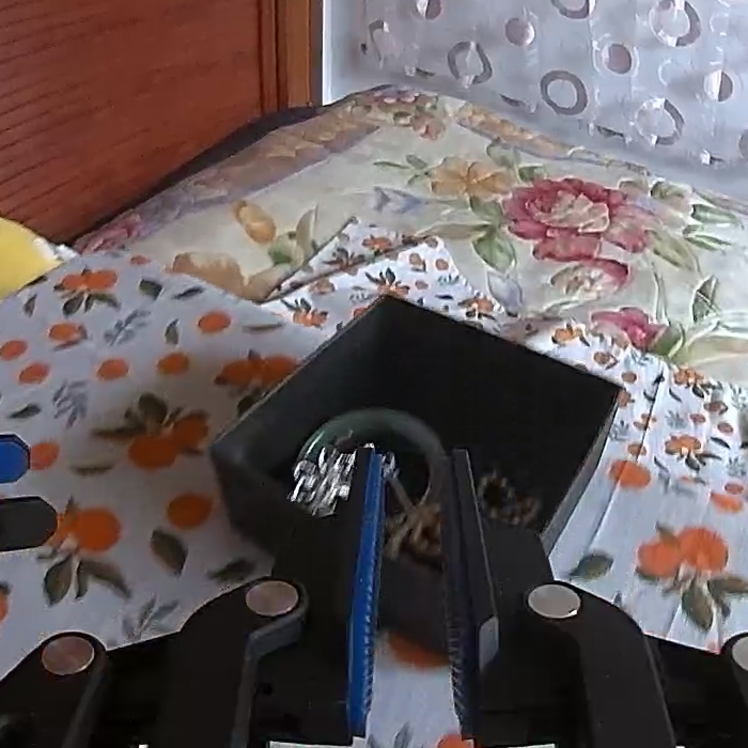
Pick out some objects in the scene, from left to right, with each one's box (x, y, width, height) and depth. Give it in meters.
black open box: [209, 297, 414, 354]; 0.299 m
green bangle: [297, 408, 149, 96]; 0.304 m

